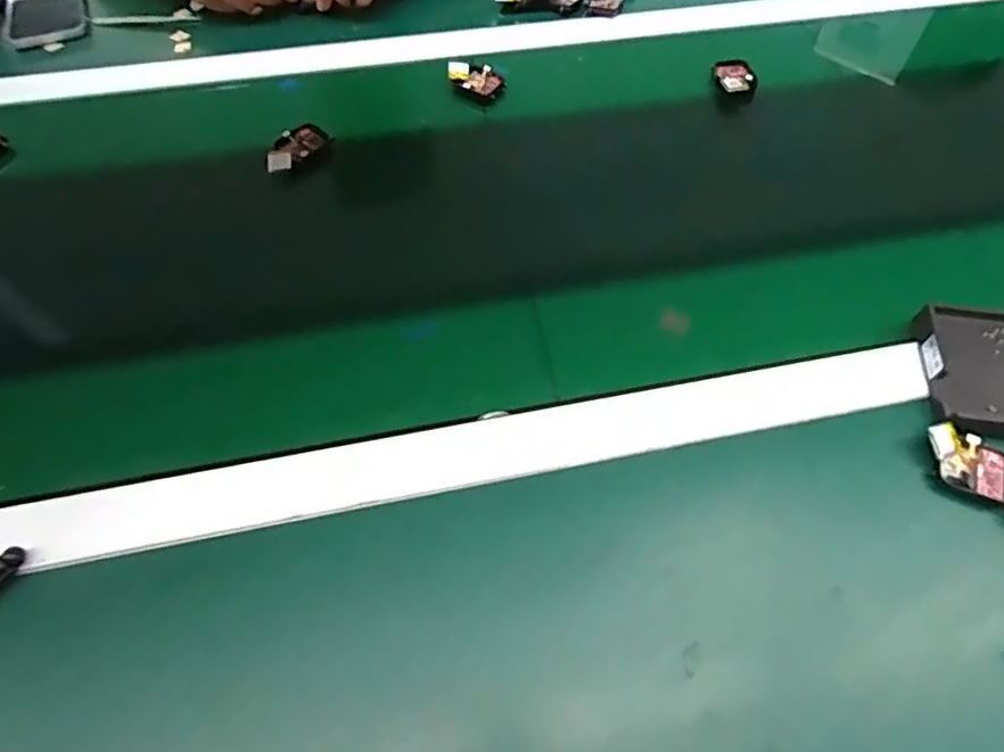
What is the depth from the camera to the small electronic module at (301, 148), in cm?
56.7
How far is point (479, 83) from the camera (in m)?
0.619
